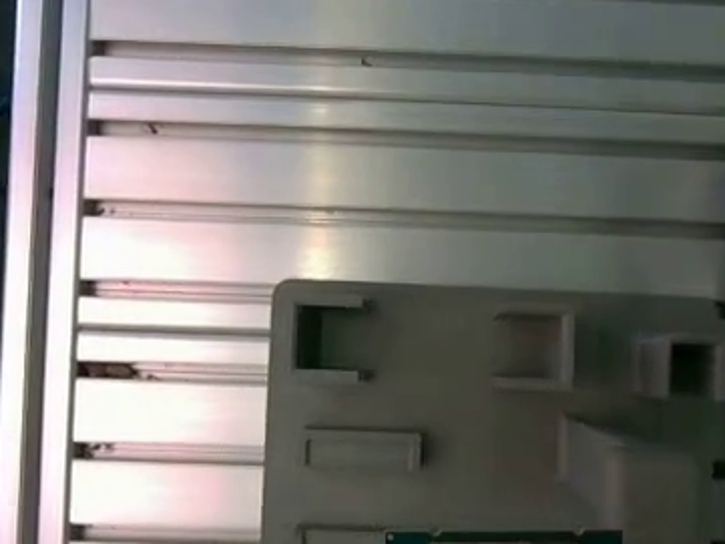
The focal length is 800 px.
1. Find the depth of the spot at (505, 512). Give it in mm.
369 mm
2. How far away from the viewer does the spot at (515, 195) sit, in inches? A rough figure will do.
15 in
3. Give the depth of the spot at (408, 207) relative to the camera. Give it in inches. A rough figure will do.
15 in
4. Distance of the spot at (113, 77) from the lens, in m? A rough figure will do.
0.41 m
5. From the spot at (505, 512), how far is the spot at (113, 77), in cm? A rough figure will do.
28 cm
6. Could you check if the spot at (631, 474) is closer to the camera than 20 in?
yep
